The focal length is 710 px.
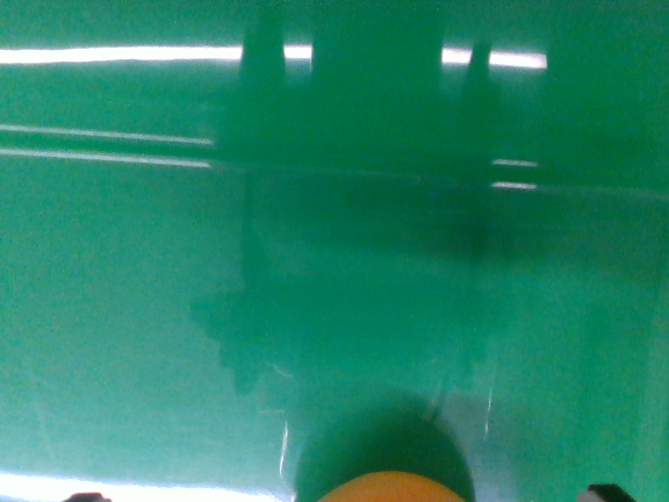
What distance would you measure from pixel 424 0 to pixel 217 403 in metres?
0.13

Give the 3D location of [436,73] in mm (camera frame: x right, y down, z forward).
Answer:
(29, -51, 205)

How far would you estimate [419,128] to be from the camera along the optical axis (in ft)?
0.68

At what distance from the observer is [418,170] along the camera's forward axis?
207 mm

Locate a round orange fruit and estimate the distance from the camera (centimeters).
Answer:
(387, 496), 18.3 centimeters

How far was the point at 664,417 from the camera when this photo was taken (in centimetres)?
21.2

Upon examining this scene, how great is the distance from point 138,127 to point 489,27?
0.345ft

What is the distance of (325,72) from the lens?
20.5 cm

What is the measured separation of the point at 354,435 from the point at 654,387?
0.09 meters

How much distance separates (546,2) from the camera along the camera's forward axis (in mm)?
202

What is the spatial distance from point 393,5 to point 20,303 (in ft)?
0.46

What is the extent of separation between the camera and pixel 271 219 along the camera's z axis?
21.0cm

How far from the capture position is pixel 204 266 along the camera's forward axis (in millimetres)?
212

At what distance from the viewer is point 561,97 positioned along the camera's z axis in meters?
0.20

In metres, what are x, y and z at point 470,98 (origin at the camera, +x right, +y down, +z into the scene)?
(0.040, -0.044, 0.205)
